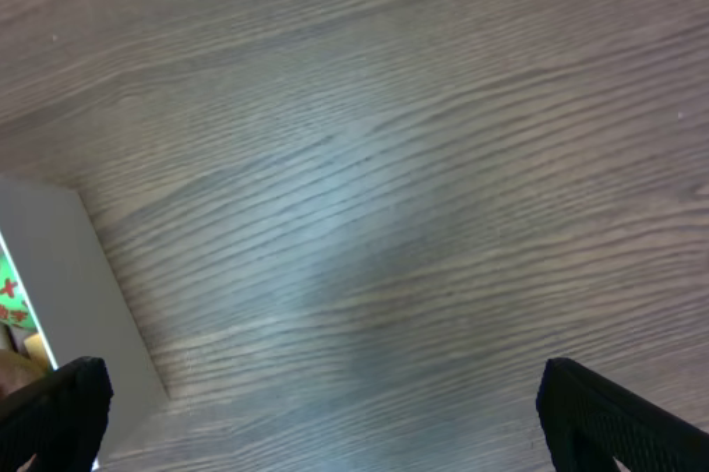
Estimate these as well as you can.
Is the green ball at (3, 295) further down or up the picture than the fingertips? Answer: up
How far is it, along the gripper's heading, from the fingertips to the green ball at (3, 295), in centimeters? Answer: 17.5 centimeters
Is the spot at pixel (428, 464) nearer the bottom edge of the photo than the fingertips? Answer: yes
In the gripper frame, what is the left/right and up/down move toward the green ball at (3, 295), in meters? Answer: left 0.208 meters and down 0.098 meters
